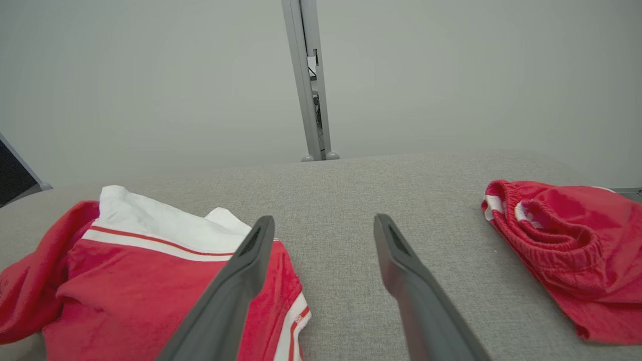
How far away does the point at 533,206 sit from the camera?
211 mm

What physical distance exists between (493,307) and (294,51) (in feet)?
1.996

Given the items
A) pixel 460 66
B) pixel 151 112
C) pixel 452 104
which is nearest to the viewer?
pixel 460 66

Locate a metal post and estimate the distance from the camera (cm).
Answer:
(311, 80), 61.8 cm

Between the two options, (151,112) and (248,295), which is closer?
(248,295)

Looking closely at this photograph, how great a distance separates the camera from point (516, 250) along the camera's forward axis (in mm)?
210

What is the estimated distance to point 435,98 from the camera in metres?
0.612

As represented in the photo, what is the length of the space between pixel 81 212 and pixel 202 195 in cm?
15.6

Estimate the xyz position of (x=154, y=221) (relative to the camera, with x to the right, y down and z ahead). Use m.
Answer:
(-0.150, 0.019, 0.222)

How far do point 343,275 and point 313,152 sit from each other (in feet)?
1.807

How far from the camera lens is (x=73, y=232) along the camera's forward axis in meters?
0.207

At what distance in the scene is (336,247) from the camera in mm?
246

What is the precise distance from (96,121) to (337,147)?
70.5cm

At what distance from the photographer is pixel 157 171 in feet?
2.597

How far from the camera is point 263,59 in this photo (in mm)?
583

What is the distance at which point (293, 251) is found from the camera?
24.8 centimetres

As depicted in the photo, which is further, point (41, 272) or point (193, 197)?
point (193, 197)

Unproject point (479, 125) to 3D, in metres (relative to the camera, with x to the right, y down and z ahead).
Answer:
(0.417, -0.197, 0.641)
